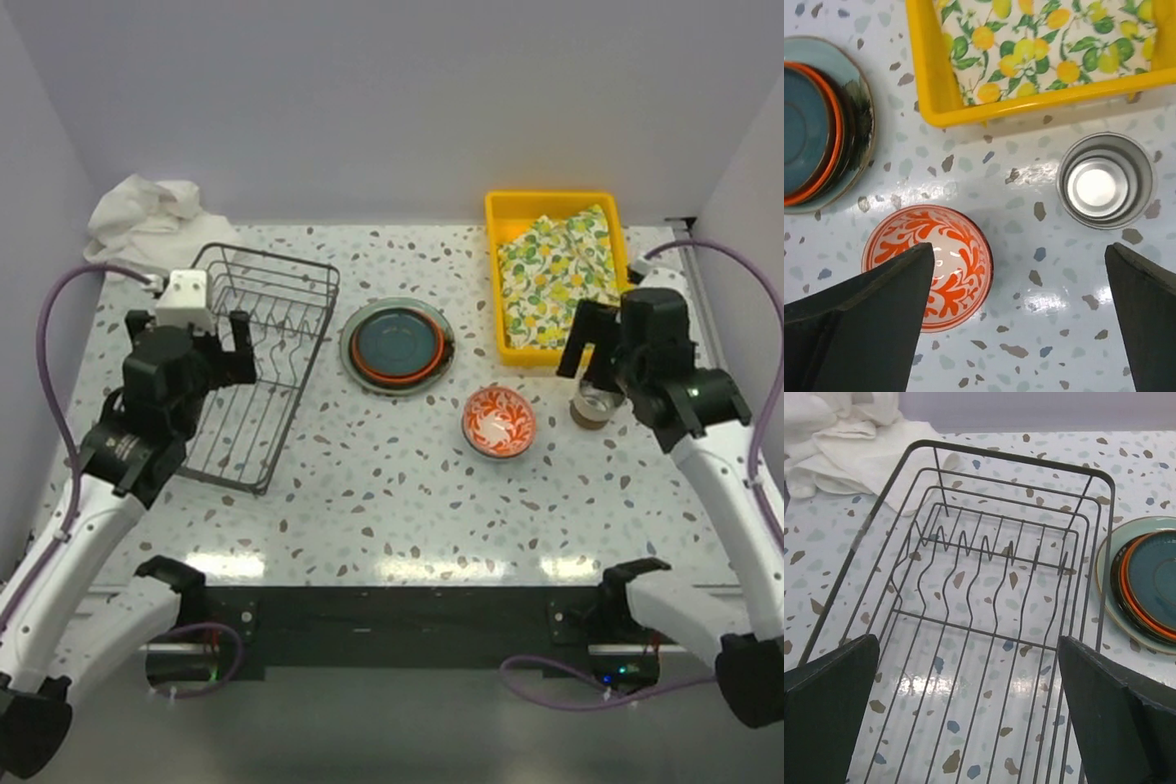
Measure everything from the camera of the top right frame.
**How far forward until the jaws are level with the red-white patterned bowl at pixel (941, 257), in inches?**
3.9 inches

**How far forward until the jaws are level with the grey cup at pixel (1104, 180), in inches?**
6.5 inches

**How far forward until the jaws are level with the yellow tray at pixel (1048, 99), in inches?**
7.2 inches

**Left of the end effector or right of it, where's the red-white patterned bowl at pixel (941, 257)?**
left

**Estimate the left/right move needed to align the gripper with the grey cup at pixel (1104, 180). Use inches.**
right: 3.4 inches

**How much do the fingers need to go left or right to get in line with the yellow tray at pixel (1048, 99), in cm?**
right: 2.5 centimeters

